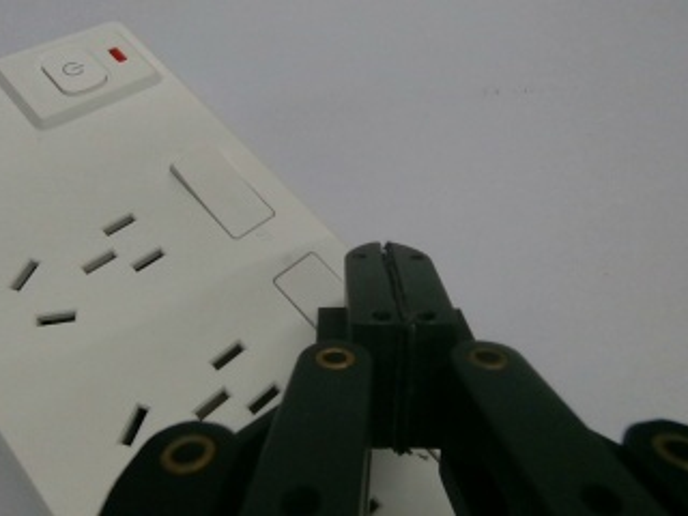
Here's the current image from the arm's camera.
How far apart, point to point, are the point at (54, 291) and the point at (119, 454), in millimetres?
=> They're about 40 mm apart.
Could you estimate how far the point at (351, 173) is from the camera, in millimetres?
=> Roughly 171 mm from the viewpoint.
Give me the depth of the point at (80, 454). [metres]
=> Approximately 0.090 m.
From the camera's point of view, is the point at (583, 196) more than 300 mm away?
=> nope
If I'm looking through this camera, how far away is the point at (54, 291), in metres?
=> Around 0.104 m.
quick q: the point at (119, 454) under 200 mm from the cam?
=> yep
